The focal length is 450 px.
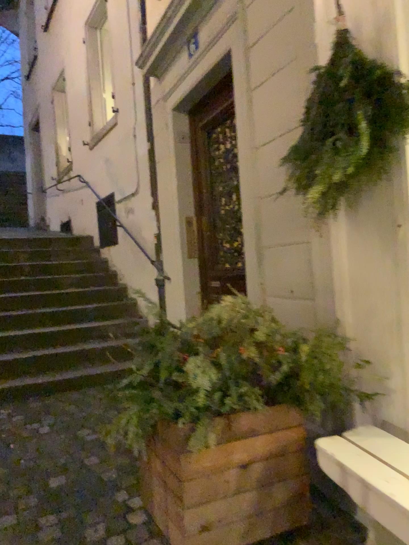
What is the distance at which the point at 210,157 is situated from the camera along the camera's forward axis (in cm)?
330

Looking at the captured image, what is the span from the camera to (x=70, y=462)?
247 cm

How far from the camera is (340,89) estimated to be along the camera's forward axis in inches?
64.8

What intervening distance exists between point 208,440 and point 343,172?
1037 millimetres

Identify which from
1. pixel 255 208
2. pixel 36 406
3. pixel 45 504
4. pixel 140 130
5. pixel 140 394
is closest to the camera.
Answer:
pixel 140 394

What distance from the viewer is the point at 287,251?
2217 mm

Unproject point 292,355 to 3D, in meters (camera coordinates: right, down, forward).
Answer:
(0.33, 0.33, 1.71)

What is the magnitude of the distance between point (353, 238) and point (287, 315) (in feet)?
2.02

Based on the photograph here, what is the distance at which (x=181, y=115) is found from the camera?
3.62 m

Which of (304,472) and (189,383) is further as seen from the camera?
(304,472)

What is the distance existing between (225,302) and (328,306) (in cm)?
55

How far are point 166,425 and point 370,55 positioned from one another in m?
1.57

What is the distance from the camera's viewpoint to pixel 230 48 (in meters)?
2.58

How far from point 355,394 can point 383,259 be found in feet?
1.75

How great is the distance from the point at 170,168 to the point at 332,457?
2744mm

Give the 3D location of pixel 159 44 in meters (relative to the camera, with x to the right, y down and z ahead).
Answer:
(-0.32, -1.63, 3.34)

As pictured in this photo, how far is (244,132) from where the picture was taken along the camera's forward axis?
2.48 m

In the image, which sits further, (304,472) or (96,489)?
(96,489)

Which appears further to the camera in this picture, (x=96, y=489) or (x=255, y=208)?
(x=255, y=208)

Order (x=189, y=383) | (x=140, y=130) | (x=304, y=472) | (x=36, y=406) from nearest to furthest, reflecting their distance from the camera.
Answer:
(x=189, y=383), (x=304, y=472), (x=36, y=406), (x=140, y=130)

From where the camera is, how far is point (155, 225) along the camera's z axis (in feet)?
13.2

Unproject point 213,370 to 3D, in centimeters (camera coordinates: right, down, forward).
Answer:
(3, 36, 156)

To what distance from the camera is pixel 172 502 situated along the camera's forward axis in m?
1.58
